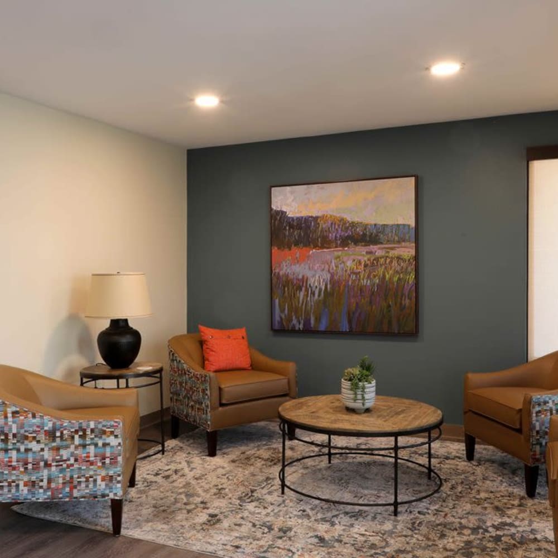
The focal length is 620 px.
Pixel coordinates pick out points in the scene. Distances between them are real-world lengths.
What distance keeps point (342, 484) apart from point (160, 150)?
336cm

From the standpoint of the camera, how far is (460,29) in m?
3.06

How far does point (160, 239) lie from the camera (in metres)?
5.61

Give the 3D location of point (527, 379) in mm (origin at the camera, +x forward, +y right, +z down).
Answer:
(4387, 1767, 712)

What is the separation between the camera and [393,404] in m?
3.89

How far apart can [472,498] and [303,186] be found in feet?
9.75

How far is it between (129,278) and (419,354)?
242cm

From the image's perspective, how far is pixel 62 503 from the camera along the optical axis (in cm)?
352

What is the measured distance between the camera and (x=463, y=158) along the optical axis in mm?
4945

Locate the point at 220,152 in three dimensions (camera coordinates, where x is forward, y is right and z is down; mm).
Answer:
(5828, -556, -1194)

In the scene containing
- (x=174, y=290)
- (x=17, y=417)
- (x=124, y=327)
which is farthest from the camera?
(x=174, y=290)

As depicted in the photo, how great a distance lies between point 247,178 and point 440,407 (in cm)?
265

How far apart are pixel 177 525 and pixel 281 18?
259 centimetres

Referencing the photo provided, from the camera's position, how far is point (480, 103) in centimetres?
444

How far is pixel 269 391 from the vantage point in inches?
184

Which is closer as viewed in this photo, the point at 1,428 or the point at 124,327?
the point at 1,428

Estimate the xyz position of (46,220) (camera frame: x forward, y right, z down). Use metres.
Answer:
(4.38, -1.65, -0.42)

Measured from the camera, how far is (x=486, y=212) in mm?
4883

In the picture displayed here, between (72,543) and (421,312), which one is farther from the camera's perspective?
(421,312)

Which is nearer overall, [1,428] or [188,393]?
[1,428]

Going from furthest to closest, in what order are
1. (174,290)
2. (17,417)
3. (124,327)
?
1. (174,290)
2. (124,327)
3. (17,417)

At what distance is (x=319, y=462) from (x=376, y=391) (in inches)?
45.7

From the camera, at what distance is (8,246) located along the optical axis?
4062 mm
